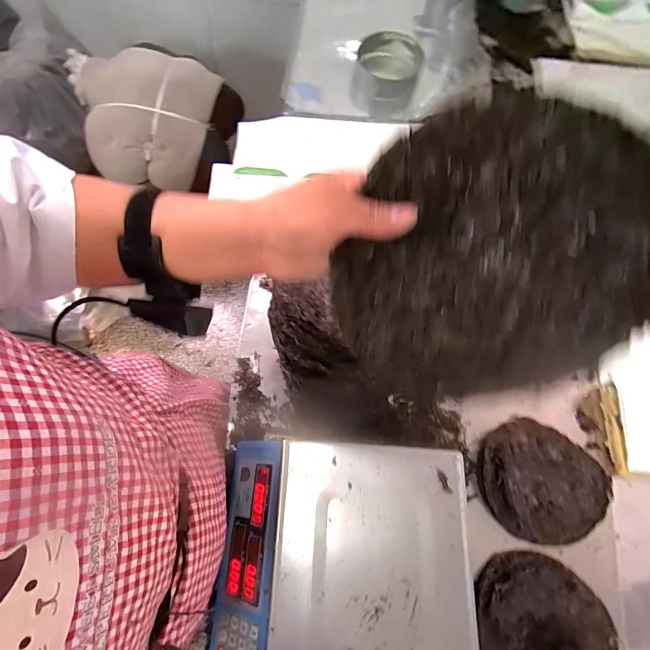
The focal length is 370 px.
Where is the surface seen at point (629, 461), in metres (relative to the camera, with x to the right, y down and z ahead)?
(0.515, 0.238, 0.670)

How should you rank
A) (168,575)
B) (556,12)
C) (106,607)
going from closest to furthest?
(106,607)
(168,575)
(556,12)

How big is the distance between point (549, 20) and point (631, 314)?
1.353 m

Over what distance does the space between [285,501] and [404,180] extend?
1.195 feet

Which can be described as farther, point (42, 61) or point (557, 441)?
point (42, 61)

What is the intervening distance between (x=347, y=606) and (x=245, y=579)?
0.131 metres

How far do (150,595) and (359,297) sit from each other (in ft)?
0.823

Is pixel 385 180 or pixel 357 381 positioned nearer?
pixel 385 180

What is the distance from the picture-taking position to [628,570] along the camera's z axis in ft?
2.040

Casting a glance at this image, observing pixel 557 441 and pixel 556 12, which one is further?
pixel 556 12

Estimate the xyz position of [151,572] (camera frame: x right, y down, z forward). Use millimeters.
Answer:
(-115, 164, 222)

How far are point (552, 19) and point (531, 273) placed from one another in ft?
4.441

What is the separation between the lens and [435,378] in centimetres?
29.2

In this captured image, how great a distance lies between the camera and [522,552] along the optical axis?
0.610 meters

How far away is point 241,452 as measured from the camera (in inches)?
20.11

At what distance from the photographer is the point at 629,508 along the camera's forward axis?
66.1 centimetres

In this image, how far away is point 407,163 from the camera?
0.246 meters

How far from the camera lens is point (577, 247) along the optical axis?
23.2 cm

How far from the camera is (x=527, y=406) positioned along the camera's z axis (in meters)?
0.696

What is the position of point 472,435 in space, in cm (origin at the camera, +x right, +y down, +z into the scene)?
(26.0, 20.2, 68.1)

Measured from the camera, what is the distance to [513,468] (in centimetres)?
64.1

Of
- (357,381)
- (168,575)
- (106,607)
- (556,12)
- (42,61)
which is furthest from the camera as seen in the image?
(42,61)

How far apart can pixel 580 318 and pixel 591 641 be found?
0.596 meters
